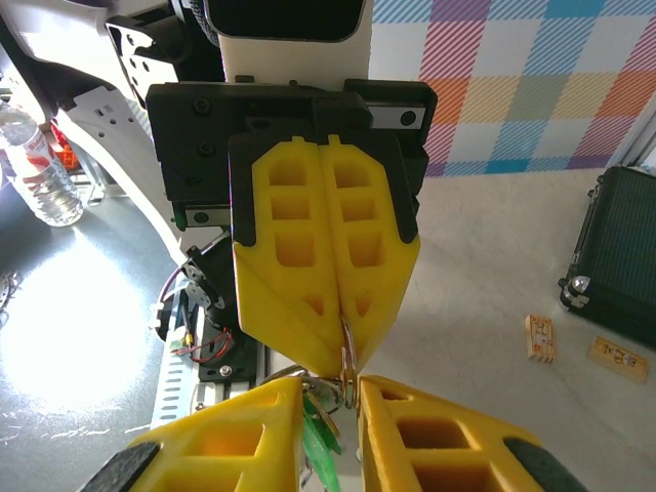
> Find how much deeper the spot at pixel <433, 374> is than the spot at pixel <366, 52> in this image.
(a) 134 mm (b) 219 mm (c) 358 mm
(c) 358 mm
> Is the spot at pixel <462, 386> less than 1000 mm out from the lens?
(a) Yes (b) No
(a) Yes
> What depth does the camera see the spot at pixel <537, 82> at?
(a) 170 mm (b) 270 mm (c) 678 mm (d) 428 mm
(c) 678 mm
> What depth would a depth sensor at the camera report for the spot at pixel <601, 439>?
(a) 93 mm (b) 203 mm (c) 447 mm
(c) 447 mm
